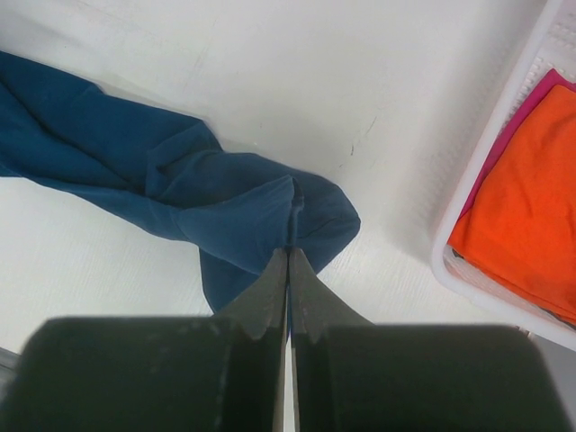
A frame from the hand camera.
Operator: How far away from the viewer does the cloth seen at [180, 180] sit? (in millimeters) Digits only.
Robot: 390
Operator: the camera and the spot at pixel [522, 150] less than 200 millimeters apart?
Robot: no
Operator: What's the distance from my viewpoint to the spot at pixel [49, 29]? (in millimeters) Digits only.
Robot: 429
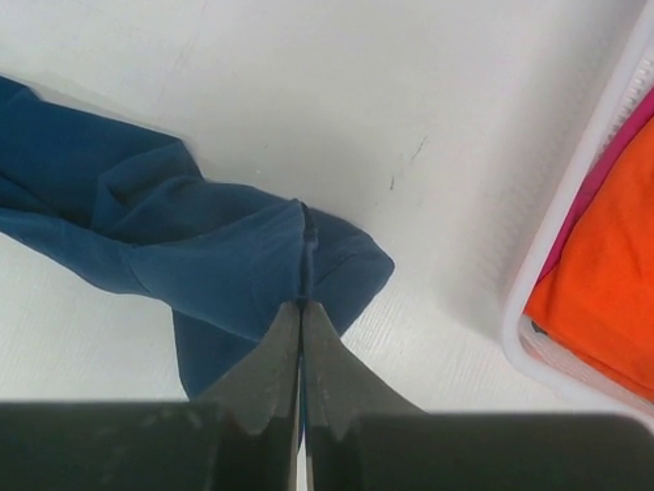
Operator: How far away from the viewer does the orange t-shirt seen at [646, 249] sit? (in millimeters) Digits only.
Robot: 429
Operator: the camera and the white plastic basket seen at [536, 269] less than 780 millimeters apart?
Robot: yes
Operator: What's the distance from my viewpoint to the spot at pixel [525, 288]? (in millimeters) Digits only.
Robot: 369
